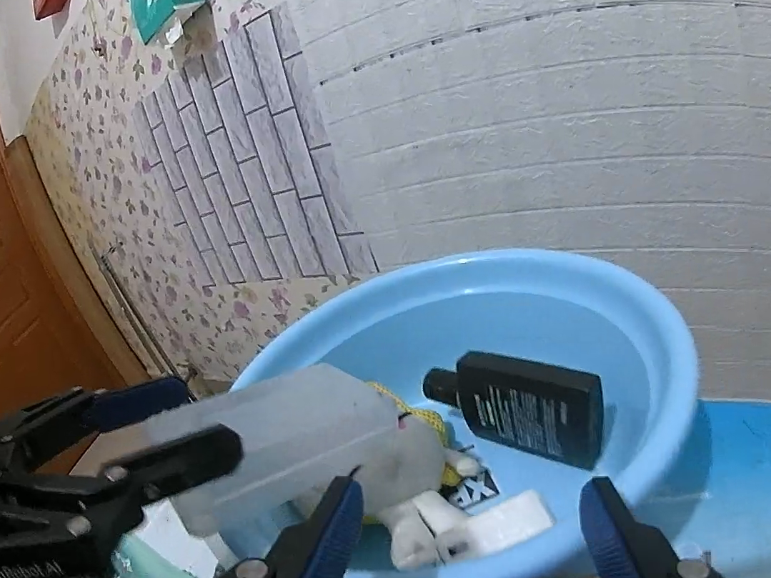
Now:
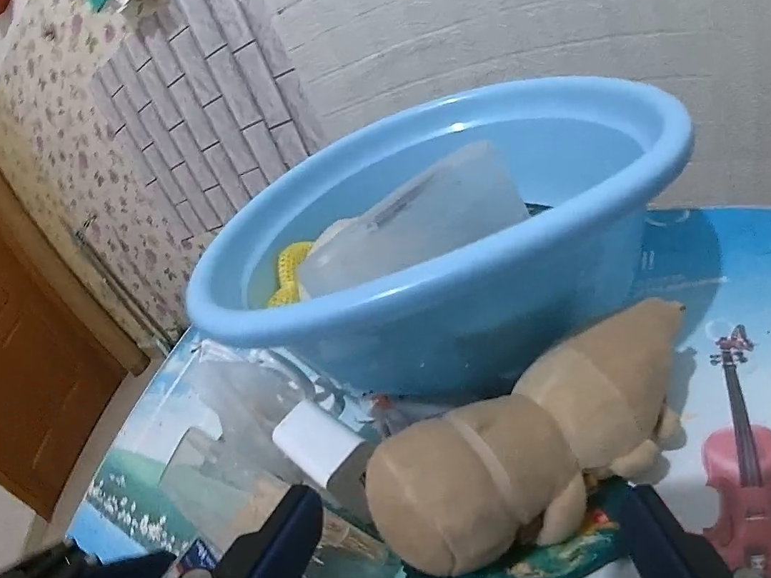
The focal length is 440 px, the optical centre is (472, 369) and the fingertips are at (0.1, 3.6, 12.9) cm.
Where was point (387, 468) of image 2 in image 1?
out of view
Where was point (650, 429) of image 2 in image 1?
out of view
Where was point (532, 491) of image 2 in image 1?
out of view
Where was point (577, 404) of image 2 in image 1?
out of view
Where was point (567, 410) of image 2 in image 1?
out of view
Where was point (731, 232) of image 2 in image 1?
[727, 434]
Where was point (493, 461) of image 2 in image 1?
out of view
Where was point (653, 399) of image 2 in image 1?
out of view
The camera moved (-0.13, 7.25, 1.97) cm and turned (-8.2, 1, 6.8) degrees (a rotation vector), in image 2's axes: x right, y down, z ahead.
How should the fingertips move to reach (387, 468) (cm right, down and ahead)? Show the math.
Same point in image 1: out of view, so can't triangulate
Depth by eye ≈ 11.7 cm
Right of the camera = (x − centre x) × depth / focal length = (387 − 472) × 11.7 / 440 = -2.3 cm
Down from the camera = (y − centre y) × depth / focal length = (468 − 369) × 11.7 / 440 = 2.6 cm
From the fingertips = (right, down, depth) − fingertips = (-2.3, 2.6, 11.7) − (0.1, 3.6, 12.9) = (-2.4, -1.0, -1.2) cm
Between the fingers? maybe
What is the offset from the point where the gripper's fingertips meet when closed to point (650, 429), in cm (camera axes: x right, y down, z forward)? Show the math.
Same point in image 1: out of view, so can't triangulate
Depth by eye ≈ 12.9 cm
Right of the camera ≈ 5.6 cm
Down from the camera ≈ 1.9 cm
From the fingertips = (right, down, depth) − fingertips = (5.6, 1.9, 12.9) − (0.1, 3.6, 12.9) = (5.5, -1.7, 0.0) cm
Between the fingers? no
